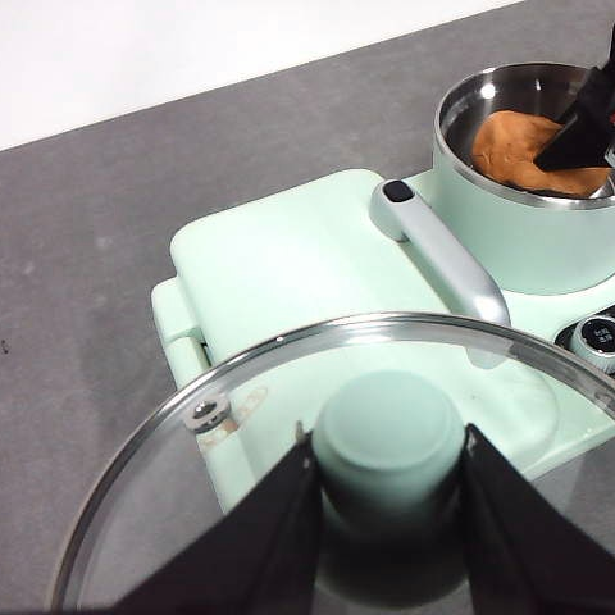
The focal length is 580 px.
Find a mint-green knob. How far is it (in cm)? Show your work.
Location: (387, 436)
Endpoints: (388, 370), (388, 537)
Size in the image = 537 - 370 = 167 px
Physical size ≈ 3.2 cm
Depth = focal length · physical size / size in the image = 580 · 3.2 / 167 = 11.1 cm
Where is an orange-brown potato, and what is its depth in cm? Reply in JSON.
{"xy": [510, 137], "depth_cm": 38.8}
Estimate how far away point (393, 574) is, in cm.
10.9
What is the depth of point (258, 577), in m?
0.073
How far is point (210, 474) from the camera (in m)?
0.171
